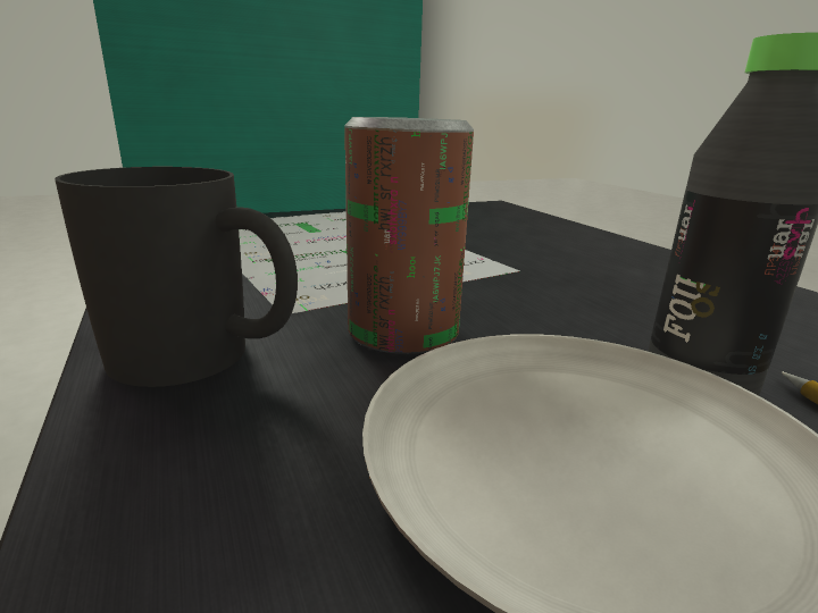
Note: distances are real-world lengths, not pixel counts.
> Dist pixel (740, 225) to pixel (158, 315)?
25.7 centimeters
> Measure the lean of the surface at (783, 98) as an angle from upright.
24 degrees
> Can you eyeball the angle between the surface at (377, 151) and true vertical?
0 degrees
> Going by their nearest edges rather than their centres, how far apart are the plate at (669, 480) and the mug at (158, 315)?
5.8 centimeters
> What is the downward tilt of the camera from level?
22 degrees
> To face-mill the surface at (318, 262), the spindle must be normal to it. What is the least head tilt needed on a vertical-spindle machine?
0 degrees
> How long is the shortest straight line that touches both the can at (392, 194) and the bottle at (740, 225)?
10.3 centimeters
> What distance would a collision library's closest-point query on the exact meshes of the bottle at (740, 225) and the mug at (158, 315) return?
18.3 centimeters
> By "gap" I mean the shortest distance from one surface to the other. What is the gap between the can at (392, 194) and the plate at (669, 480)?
1.7 centimeters
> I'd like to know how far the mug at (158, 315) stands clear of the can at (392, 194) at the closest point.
3.8 centimeters
